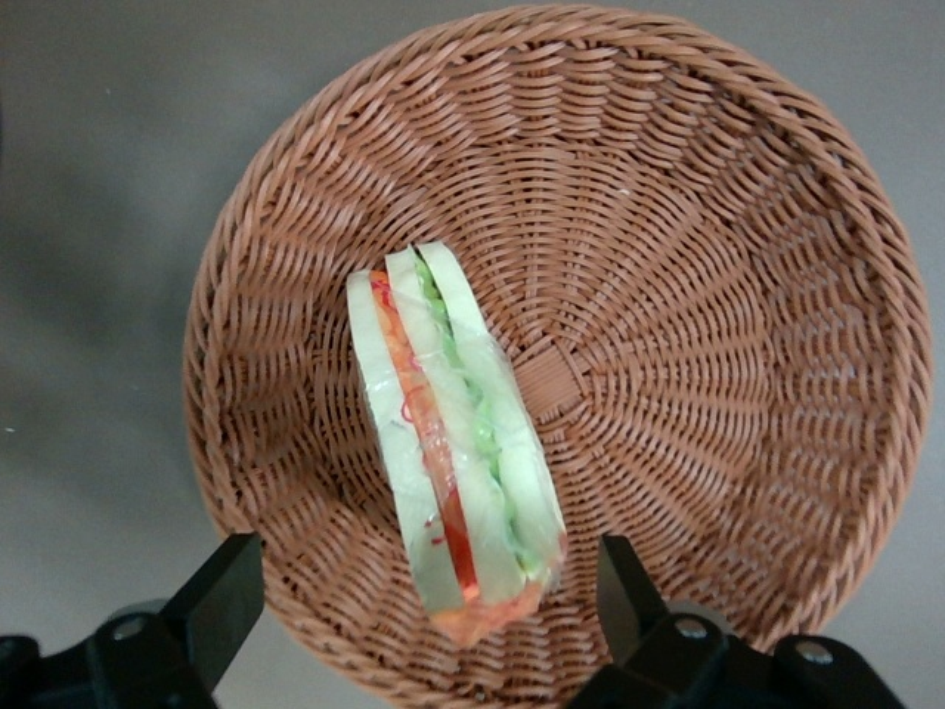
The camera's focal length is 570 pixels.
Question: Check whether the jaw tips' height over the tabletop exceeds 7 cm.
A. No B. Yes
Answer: B

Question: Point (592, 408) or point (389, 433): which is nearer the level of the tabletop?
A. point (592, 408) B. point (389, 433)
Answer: A

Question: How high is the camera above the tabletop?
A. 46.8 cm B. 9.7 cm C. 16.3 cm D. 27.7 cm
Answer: D

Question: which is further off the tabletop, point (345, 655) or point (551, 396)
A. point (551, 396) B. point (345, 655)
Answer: B

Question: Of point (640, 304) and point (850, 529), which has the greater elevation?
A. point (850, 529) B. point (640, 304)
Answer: A

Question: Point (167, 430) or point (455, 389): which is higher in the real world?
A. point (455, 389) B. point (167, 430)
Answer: A

